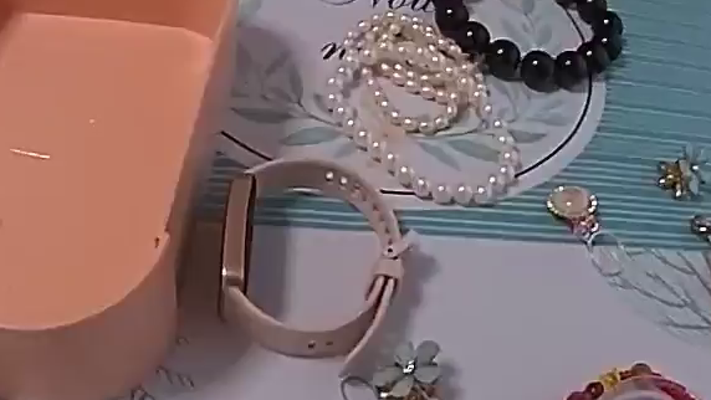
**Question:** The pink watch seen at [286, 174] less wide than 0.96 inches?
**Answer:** no

